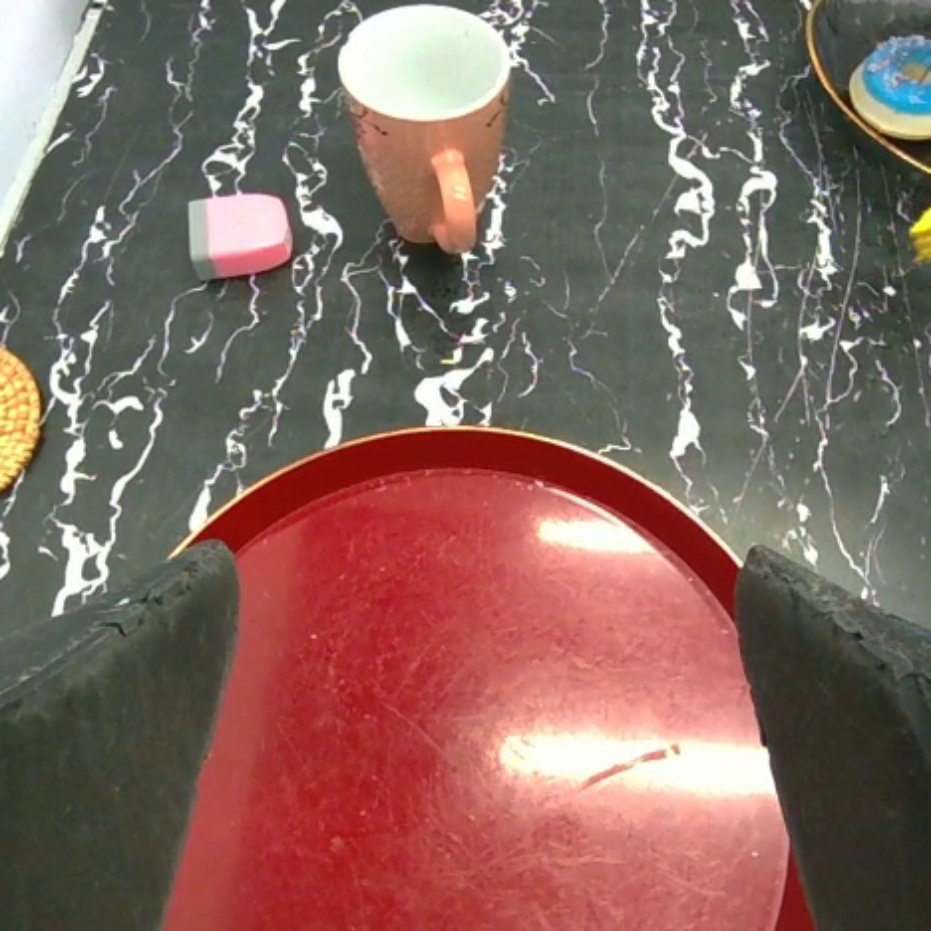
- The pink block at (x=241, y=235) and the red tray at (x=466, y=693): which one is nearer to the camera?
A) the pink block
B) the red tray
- B)
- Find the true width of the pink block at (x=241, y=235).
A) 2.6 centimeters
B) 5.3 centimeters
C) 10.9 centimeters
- B)
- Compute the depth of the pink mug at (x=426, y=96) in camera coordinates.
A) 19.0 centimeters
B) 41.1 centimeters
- B)
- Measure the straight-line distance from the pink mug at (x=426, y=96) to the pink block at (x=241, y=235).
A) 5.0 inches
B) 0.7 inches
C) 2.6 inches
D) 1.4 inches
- A)
